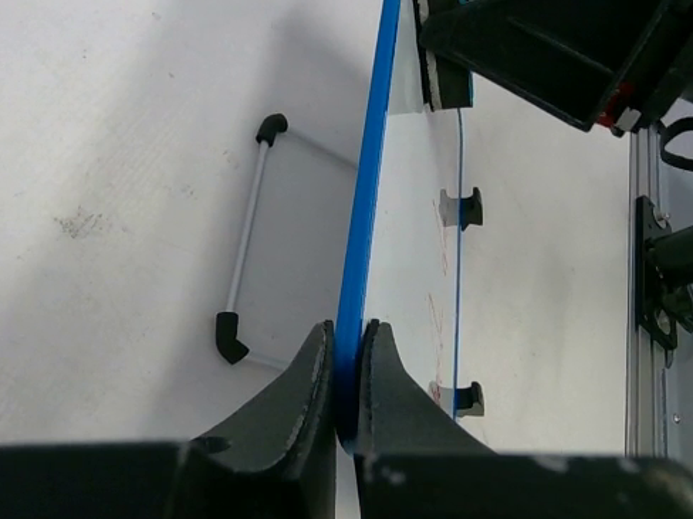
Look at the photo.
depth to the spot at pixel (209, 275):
11 in
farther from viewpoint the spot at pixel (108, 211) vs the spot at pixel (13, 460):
the spot at pixel (108, 211)
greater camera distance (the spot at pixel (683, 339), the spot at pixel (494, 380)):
the spot at pixel (683, 339)
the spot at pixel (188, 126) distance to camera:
12 in
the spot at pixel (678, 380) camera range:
23 in
